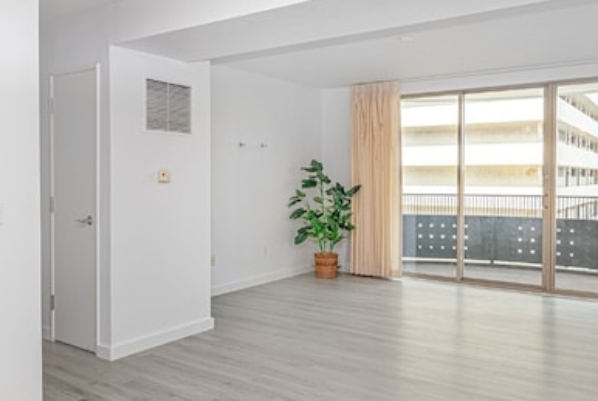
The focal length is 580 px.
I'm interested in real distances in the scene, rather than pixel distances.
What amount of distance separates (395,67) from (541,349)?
10.9 ft

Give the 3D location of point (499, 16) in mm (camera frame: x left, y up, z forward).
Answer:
(-1206, 1118, 3608)

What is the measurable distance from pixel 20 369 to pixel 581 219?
595 cm

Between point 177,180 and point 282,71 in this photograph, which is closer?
point 177,180

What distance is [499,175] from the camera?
7.11 metres

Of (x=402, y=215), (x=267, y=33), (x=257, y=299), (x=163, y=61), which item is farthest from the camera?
(x=402, y=215)

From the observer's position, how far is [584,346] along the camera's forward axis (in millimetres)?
4671

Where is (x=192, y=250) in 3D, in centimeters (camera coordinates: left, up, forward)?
(90, -42, 485)

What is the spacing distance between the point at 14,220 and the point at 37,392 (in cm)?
93

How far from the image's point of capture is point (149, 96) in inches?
172

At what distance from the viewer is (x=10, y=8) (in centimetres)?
284

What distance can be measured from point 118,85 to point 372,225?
436 centimetres

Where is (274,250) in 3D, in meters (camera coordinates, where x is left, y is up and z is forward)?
(0.32, -0.64, 7.45)

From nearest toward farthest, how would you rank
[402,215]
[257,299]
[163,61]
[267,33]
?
[267,33] < [163,61] < [257,299] < [402,215]

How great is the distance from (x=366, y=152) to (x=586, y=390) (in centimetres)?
444

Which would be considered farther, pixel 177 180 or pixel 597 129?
pixel 597 129

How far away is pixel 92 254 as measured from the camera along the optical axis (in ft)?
13.9

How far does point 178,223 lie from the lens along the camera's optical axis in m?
4.69

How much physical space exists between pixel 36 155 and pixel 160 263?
1.75m

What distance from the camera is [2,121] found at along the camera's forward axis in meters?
2.81

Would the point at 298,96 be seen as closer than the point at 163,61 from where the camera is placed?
No

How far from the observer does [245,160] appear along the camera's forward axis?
692 centimetres

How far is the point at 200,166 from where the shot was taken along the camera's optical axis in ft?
16.0
